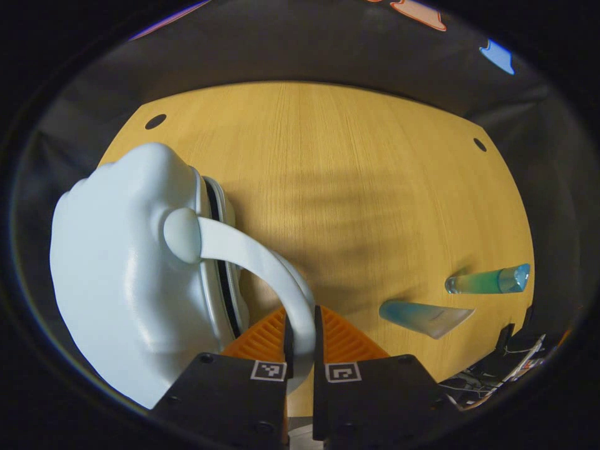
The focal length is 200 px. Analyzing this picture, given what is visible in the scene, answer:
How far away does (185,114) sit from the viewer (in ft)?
0.937

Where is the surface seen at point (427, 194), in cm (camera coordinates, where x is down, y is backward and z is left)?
(-5.4, -25.5, -19.1)

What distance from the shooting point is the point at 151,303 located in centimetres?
8.1

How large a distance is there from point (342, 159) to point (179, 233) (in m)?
0.234

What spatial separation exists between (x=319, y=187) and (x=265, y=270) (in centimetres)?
16.7

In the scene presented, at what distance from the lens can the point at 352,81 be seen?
12.73 inches

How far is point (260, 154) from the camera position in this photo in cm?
25.8

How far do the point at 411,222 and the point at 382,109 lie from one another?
27.3 centimetres

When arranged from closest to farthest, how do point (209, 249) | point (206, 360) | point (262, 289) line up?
point (206, 360) → point (209, 249) → point (262, 289)

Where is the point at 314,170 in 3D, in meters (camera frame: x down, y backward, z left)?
(-0.082, -0.254, -0.019)

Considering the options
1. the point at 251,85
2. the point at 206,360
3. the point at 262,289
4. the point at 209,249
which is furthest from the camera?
the point at 251,85

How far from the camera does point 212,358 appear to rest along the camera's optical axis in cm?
6.2

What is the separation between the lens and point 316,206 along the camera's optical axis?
0.239m

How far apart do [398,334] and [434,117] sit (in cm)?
50.5

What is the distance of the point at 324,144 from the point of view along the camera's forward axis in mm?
269

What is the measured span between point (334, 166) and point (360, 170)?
0.038m

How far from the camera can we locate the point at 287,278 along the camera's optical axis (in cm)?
10.7

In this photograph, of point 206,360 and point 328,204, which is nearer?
point 206,360

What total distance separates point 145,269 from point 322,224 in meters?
0.188

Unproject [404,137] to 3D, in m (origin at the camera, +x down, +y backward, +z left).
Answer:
(-0.180, -0.290, -0.185)

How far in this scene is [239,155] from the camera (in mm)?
257

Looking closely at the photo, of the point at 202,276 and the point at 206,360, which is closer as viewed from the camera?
the point at 206,360

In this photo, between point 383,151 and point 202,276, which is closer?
point 202,276
